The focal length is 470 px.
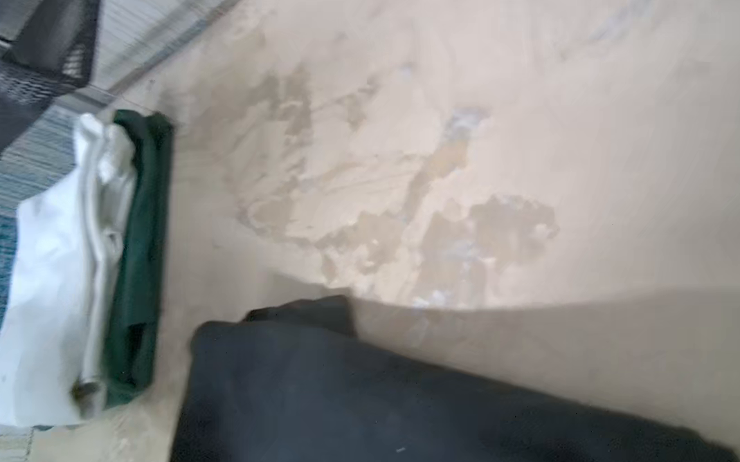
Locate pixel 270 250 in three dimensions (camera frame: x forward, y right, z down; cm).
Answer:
(28.6, -5.5, 1.2)

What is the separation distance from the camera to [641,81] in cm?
14.1

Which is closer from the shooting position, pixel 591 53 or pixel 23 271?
pixel 591 53

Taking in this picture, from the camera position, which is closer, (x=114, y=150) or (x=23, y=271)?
(x=114, y=150)

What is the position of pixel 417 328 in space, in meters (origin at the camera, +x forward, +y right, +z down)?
(0.186, 0.020, 0.038)

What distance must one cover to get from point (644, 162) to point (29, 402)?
1.584 ft

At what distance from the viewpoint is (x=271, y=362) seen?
0.217 m

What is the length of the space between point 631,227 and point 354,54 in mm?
180

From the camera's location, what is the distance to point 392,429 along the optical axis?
6.32 inches

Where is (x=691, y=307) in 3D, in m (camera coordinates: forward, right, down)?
(0.113, 0.088, 0.019)

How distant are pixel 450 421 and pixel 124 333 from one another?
0.310 metres

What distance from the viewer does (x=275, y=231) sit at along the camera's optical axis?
0.937 feet

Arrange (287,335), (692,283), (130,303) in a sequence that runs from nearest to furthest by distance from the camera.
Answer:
(692,283) → (287,335) → (130,303)

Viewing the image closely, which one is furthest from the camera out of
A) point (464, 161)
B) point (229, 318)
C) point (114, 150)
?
point (114, 150)

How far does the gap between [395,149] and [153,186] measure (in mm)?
269

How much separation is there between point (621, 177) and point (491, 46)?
0.268ft

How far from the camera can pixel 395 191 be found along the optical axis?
215 mm

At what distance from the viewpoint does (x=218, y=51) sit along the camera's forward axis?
0.409m

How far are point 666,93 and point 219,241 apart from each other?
0.920 feet

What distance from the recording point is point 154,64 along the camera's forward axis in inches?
20.83

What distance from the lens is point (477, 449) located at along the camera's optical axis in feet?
0.447

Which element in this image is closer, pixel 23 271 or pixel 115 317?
pixel 115 317

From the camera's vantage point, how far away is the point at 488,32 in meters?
0.197
